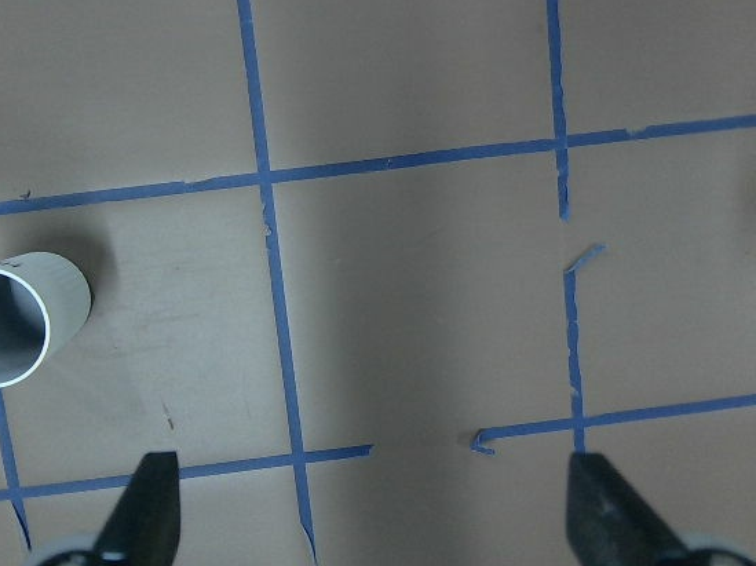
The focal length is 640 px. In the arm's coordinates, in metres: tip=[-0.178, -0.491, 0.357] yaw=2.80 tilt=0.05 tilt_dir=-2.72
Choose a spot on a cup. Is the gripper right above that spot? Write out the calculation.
Cup: at (2, 316)
Spot straight below the gripper: (321, 274)
Offset right in the picture ≈ -0.258 m
Offset up in the picture ≈ -0.028 m
Picture right, in the arm's axes = (cos(yaw), sin(yaw)) = (cos(2.80), sin(2.80)) = (-0.942, 0.335)
Picture up, in the arm's axes = (-sin(yaw), cos(yaw)) = (-0.335, -0.942)
Move = offset right · picture right + offset up · picture up = -0.258 · (-0.942, 0.335) + (-0.028) · (-0.335, -0.942) = (0.252, -0.060) m
Target = tip + move = (-0.178, -0.491) + (0.252, -0.060) = (0.074, -0.551) m
Distance to move = √(0.252² + (-0.060)²) = 0.259 m
Lined up (within 0.02 m)? 0.259 ≥ 0.02, so no
